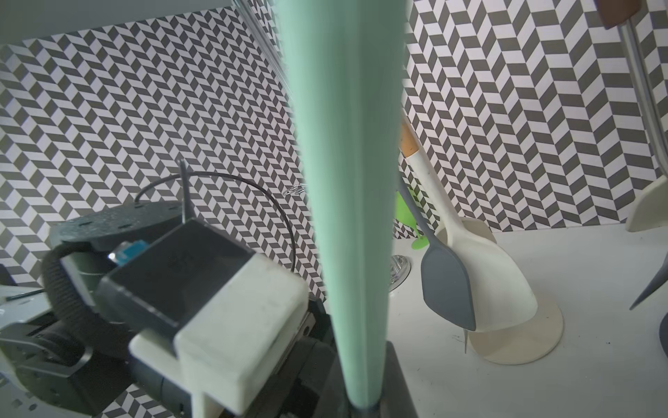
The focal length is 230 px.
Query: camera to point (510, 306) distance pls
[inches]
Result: Somewhere near 10.4in.
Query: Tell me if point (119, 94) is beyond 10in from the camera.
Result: Yes.
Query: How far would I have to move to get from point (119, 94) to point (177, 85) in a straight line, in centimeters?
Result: 13.1cm or so.
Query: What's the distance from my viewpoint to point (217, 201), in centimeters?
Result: Estimated at 68.5cm.
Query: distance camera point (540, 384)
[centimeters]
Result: Roughly 26.1cm.
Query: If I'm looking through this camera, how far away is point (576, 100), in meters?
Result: Maybe 0.345m.
